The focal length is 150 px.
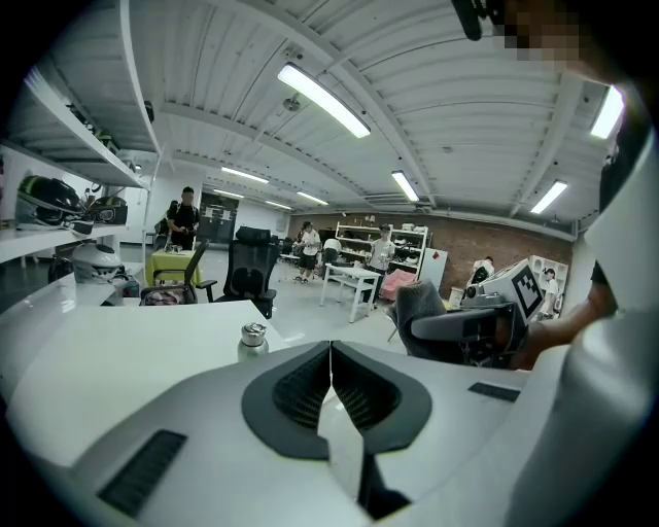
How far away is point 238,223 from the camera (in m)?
5.304

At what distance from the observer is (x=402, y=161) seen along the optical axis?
95.65 inches

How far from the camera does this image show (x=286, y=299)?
2.838m

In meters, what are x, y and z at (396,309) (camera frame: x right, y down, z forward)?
(0.084, 0.054, 0.179)

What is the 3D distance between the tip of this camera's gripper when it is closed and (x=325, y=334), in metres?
2.011

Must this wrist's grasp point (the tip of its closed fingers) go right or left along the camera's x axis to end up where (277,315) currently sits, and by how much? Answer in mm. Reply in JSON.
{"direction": "left", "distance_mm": 748}

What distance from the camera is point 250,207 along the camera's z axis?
17.758ft

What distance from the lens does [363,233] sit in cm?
489.3

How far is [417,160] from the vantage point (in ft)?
6.912

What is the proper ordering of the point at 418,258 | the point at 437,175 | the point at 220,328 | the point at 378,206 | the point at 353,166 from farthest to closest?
the point at 378,206, the point at 418,258, the point at 353,166, the point at 437,175, the point at 220,328

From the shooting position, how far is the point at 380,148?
224.6cm

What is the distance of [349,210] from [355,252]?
64.02 inches

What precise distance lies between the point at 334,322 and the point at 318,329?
0.344 m

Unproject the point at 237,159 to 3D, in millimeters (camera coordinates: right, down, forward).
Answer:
(-2338, -2755, 3212)

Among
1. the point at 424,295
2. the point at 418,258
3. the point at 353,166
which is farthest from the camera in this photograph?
the point at 418,258

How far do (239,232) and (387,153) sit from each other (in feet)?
8.978

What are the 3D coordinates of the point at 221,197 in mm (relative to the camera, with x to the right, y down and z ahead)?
(-4120, -2669, 5071)

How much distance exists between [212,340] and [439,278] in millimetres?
4091

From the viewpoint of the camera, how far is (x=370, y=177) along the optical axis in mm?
3401

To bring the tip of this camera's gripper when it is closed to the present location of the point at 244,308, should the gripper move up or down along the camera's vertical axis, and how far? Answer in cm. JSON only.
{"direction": "down", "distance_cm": 14.0}

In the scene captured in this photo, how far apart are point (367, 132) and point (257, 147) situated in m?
2.518

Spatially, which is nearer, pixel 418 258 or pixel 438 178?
pixel 438 178

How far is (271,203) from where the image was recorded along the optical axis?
568.8 centimetres

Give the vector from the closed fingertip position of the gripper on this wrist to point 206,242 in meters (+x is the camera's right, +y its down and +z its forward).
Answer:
(-1.005, -0.245, 0.970)

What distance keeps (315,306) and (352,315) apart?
74.3 cm

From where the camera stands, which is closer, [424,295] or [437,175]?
[424,295]

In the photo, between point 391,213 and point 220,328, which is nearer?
point 220,328
